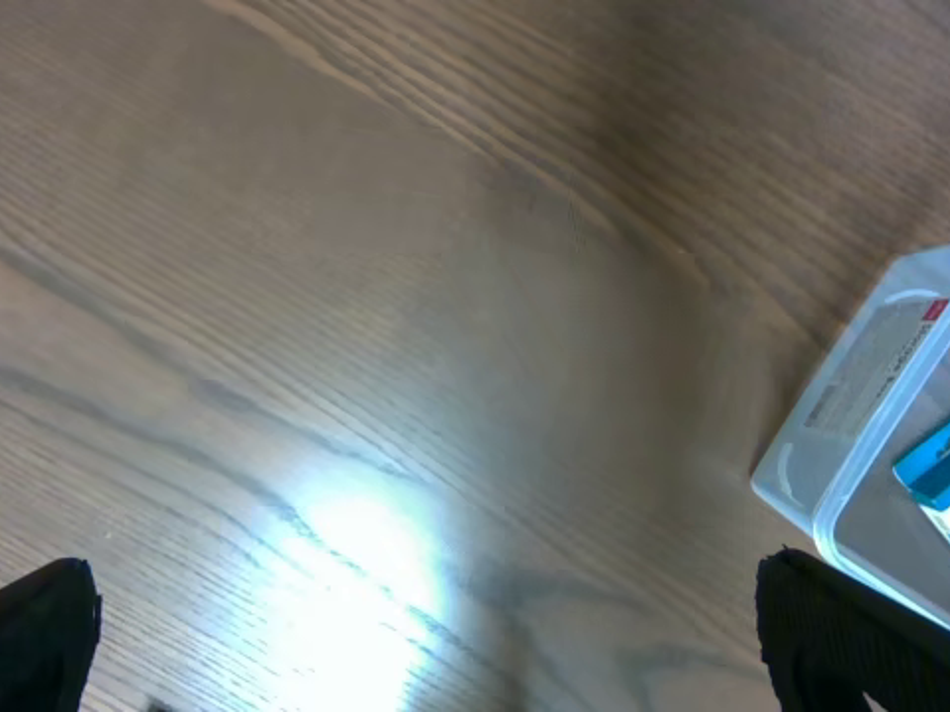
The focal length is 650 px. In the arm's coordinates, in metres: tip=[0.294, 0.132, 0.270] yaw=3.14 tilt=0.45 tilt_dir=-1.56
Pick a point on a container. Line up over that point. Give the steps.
Container: at (865, 406)
Spot straight below the gripper: (445, 411)
Offset right in the image ≈ 0.196 m
Offset up in the image ≈ 0.011 m
Image right, in the arm's axes = (cos(yaw), sin(yaw)) = (cos(3.14), sin(3.14)) = (-1.000, 0.002)
Image up, in the arm's axes = (-sin(yaw), cos(yaw)) = (-0.002, -1.000)
Move = offset right × image right + offset up × image up = 0.196 × (-1.000, 0.002) + 0.011 × (-0.002, -1.000) = (-0.196, -0.011) m
Target = tip + move = (0.294, 0.132) + (-0.196, -0.011) = (0.098, 0.121) m
Length of the move = √((-0.196)² + (-0.011)²) = 0.196 m
Lined up already (within 0.02 m)? 0.196 ≥ 0.02, so no
